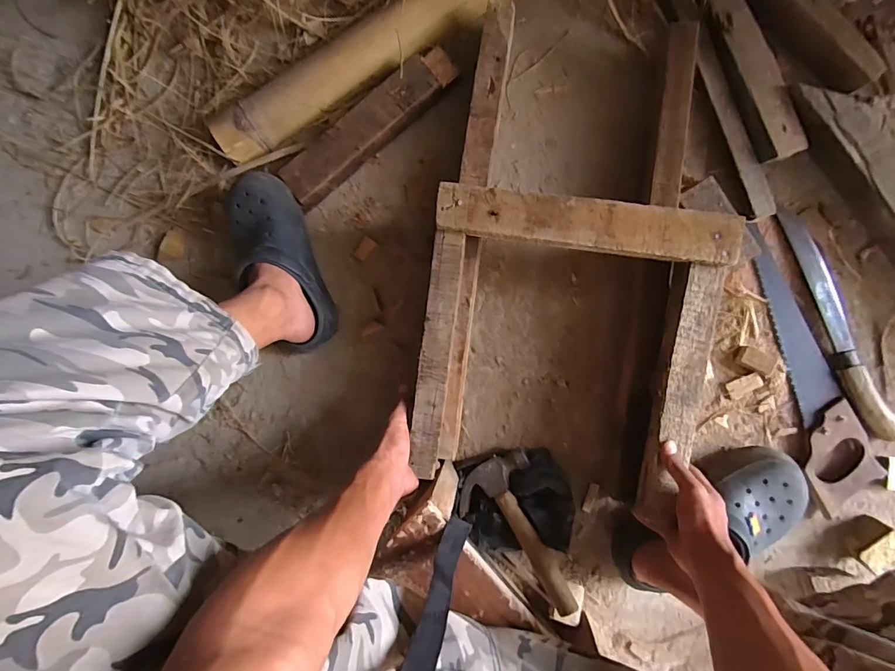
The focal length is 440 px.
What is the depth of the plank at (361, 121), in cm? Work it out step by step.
Edges: (292, 192), (449, 58)
Real size ≈ 32.4 cm
Size in the image = √((449 - 292)² + (192 - 58)²) = 206 px
Depth = focal length · real size / size in the image = 440 · 32.4 / 206 = 69.2 cm
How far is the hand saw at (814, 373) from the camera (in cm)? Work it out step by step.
Edges: (748, 226), (882, 481)
Real size ≈ 40.9 cm
Size in the image = √((882 - 748)² + (481 - 226)²) = 288 px
Depth = focal length · real size / size in the image = 440 · 40.9 / 288 = 62.5 cm
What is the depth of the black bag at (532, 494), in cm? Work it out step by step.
Edges: (452, 511), (575, 511)
Real size ≈ 17.7 cm
Size in the image = 575 - 452 = 123 px
Depth = focal length · real size / size in the image = 440 · 17.7 / 123 = 63.3 cm
